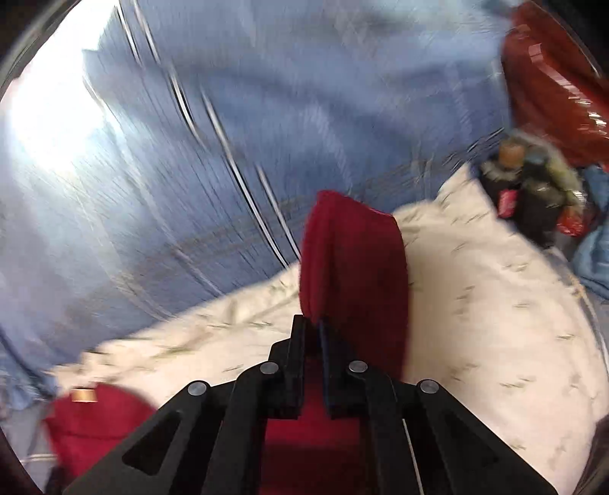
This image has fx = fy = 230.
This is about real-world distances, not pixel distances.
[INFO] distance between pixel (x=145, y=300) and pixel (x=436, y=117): 12.3 inches.
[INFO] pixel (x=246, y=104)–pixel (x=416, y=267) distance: 6.5 inches.
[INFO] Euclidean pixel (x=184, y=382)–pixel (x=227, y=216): 5.6 inches.
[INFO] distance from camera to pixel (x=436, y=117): 6.0 inches.
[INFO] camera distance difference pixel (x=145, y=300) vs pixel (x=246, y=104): 2.5 inches.
